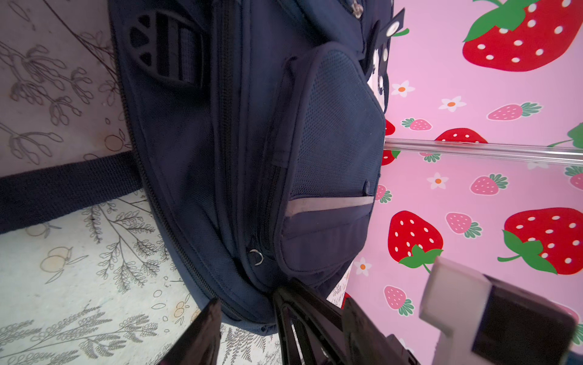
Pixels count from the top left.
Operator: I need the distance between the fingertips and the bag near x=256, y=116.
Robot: 0.099 metres.
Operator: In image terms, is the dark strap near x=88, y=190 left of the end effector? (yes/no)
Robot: Yes.
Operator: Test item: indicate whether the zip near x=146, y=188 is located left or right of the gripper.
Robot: Left.
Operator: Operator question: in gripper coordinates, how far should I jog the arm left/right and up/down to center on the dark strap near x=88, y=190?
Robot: Left by 0.108 metres, then up by 0.037 metres.
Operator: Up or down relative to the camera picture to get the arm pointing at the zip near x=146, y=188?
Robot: Up.
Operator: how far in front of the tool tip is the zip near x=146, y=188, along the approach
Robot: 0.047 metres.
